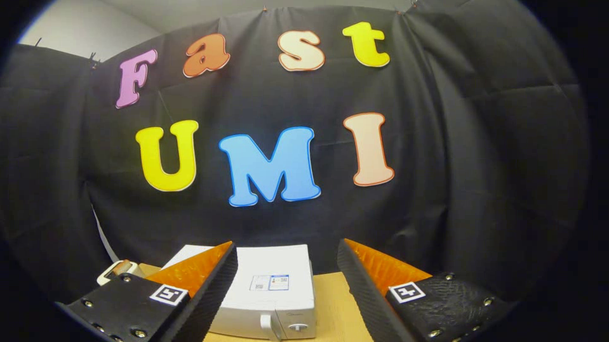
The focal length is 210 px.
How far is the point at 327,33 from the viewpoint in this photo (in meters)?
0.692

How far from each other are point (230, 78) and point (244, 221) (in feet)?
2.018

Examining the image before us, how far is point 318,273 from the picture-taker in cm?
75.0

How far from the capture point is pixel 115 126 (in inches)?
24.79

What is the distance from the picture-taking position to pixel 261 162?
705 mm

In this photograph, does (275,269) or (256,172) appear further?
(256,172)

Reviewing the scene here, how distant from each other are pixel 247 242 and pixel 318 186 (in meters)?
0.365

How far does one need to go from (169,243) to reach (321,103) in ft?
2.970

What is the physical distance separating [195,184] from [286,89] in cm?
52.2

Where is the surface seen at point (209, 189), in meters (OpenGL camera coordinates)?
(-0.347, -0.080, -0.703)

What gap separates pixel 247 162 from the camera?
0.702 meters

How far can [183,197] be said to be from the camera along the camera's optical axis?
696mm

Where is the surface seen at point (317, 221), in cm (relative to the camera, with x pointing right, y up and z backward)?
(5.1, -21.3, -74.1)

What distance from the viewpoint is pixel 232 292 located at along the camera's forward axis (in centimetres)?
35.6

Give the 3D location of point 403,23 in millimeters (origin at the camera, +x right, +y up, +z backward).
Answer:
(512, 816, -671)

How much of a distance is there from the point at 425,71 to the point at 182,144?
1034 millimetres

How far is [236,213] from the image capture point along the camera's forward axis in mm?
720

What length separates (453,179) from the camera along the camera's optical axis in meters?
0.636

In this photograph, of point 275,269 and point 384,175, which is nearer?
point 275,269

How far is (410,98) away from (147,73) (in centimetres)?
114.4
